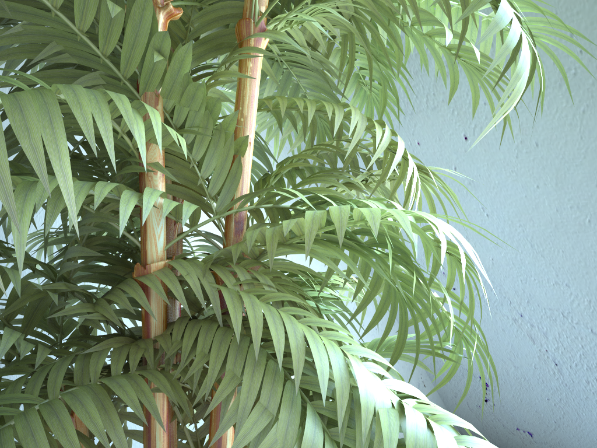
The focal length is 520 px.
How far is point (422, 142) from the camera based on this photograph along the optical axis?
1.51 m

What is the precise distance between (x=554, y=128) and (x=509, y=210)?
0.30 metres

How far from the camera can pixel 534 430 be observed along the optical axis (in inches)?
79.3

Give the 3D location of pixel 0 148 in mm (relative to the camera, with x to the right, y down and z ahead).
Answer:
(-161, -41, 279)

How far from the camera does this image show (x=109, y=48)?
0.44 metres

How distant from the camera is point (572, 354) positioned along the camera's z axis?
1617 millimetres

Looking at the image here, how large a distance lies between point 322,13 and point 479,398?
1.96 metres

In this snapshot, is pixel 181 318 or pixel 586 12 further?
pixel 586 12

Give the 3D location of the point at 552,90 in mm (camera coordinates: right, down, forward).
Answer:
(568, -298, 1155)

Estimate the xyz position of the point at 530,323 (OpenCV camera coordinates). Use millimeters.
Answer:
(747, 320, 1663)

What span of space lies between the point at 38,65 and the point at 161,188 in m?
0.60

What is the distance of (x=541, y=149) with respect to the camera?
1260 millimetres

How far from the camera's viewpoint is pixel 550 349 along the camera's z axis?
1671mm

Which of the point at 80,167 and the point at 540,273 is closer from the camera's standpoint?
the point at 80,167

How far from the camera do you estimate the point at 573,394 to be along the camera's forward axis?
173 centimetres

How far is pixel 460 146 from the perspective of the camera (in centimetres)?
143

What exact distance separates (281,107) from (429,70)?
0.87 meters

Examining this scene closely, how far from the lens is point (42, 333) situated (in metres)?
0.62

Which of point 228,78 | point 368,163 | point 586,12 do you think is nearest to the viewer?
point 228,78

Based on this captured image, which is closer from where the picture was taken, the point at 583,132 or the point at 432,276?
the point at 432,276

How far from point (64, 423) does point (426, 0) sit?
0.63m

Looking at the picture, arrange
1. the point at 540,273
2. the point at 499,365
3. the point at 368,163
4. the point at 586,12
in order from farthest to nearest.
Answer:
1. the point at 499,365
2. the point at 540,273
3. the point at 586,12
4. the point at 368,163

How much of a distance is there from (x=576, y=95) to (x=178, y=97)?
97 centimetres
